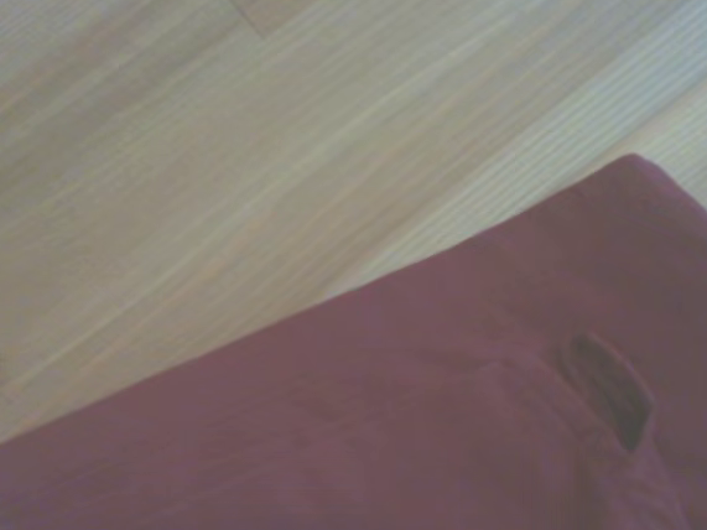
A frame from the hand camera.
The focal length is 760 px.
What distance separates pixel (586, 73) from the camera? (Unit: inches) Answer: ~8.8 inches
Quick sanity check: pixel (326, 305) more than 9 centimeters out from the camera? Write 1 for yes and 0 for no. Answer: 1
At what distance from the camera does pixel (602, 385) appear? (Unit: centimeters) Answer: ~19.6 centimeters
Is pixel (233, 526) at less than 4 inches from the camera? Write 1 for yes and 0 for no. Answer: 0
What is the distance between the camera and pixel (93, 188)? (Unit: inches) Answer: ~9.4 inches
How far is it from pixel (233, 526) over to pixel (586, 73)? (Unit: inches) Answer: ~6.3 inches
